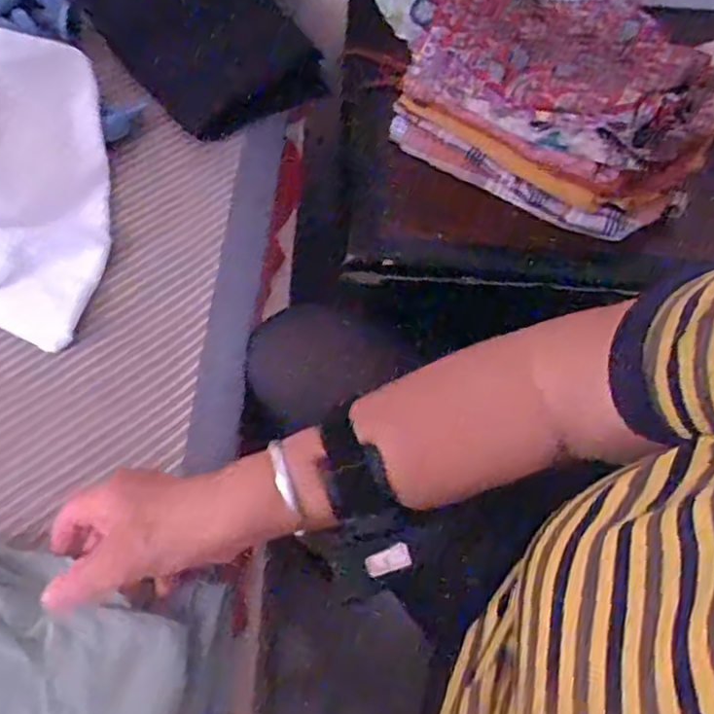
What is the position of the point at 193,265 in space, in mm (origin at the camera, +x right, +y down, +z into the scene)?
(-145, -81, 608)

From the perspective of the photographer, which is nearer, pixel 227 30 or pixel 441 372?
pixel 441 372

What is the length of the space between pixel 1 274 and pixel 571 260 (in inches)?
21.15

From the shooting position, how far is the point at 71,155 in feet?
2.028

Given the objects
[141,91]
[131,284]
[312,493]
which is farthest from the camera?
[141,91]

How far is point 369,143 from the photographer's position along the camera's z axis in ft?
2.565

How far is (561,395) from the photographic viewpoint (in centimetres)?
41.9

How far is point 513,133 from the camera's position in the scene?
686mm

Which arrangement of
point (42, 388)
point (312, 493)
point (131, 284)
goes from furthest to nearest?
1. point (131, 284)
2. point (42, 388)
3. point (312, 493)

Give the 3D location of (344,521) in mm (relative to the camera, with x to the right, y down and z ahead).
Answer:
(-7, 95, 407)

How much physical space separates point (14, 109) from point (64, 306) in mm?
188

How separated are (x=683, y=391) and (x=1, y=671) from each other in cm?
40.9

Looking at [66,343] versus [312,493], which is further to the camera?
[66,343]

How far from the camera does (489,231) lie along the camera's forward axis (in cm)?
73.4

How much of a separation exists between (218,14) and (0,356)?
0.440 meters

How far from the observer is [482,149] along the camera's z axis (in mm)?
713

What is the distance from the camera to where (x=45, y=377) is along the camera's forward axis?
1.793 feet

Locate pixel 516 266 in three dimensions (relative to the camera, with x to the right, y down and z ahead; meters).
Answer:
(0.163, -0.094, 0.725)

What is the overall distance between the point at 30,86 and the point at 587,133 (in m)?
0.506

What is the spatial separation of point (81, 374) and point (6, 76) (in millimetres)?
282

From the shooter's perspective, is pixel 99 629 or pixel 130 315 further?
pixel 130 315

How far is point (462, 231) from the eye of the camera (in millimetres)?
734

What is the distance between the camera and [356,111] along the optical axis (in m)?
0.783
